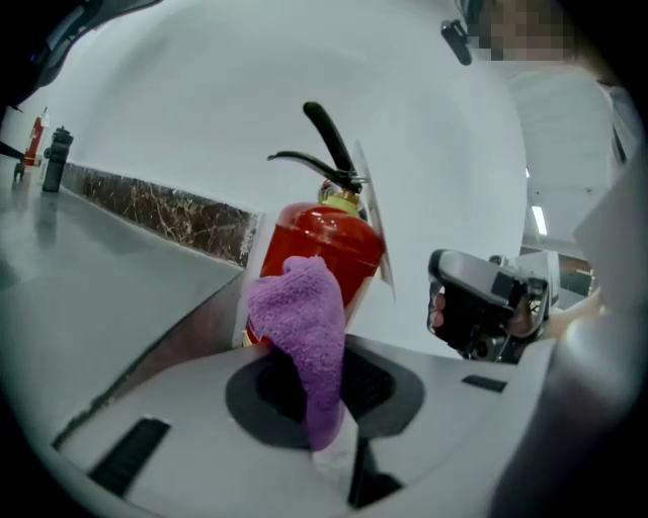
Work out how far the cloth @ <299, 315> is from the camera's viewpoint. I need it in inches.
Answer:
3
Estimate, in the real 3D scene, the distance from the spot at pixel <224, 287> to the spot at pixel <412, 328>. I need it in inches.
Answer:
17
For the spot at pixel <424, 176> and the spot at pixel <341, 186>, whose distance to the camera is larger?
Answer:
spot at pixel <424, 176>
